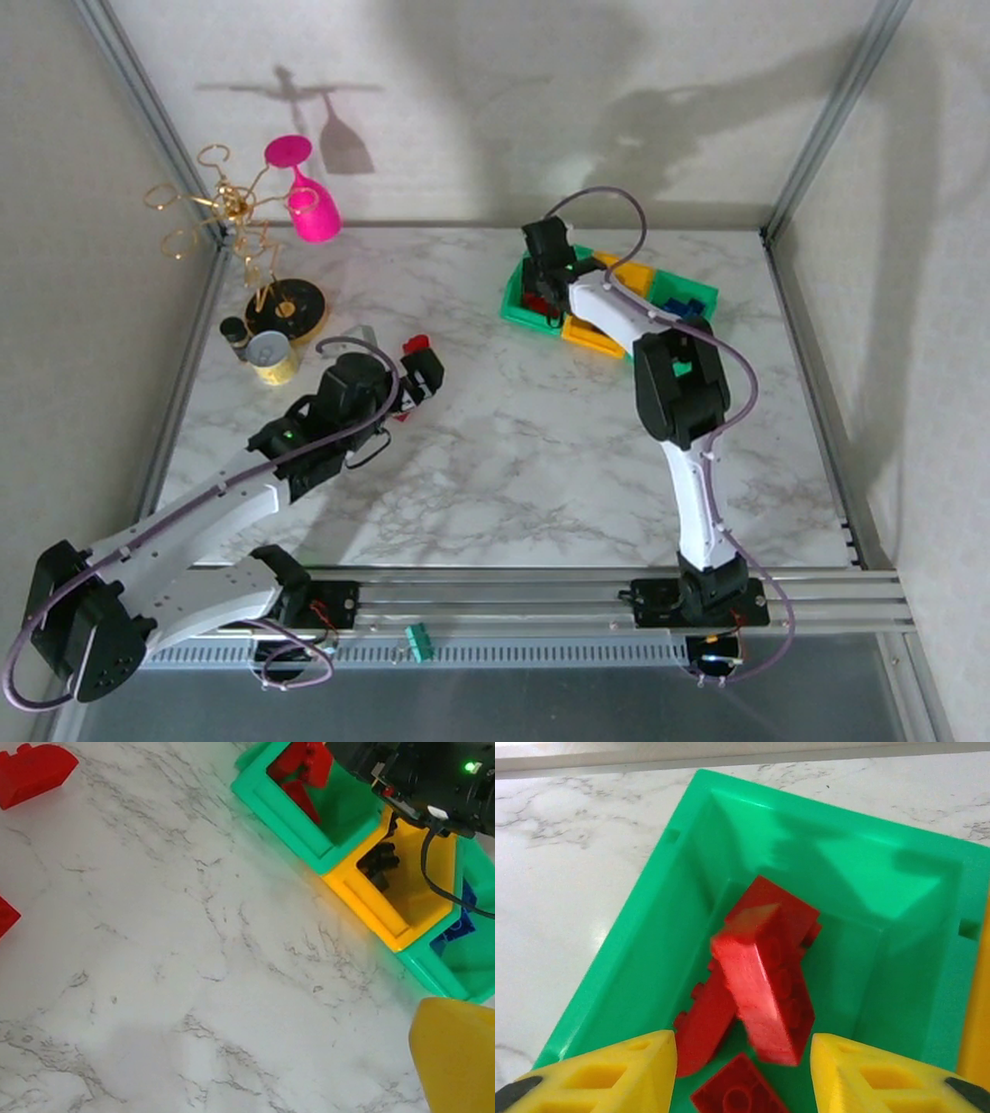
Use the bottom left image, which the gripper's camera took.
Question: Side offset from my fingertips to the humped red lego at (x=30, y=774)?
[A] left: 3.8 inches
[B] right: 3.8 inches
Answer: A

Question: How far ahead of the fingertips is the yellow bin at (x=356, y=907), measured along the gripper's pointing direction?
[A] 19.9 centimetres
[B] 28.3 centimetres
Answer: B

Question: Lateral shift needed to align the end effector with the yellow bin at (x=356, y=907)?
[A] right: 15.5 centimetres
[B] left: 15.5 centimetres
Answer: A

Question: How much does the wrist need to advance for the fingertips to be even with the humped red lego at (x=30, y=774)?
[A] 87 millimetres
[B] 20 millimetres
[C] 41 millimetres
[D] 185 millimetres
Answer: D

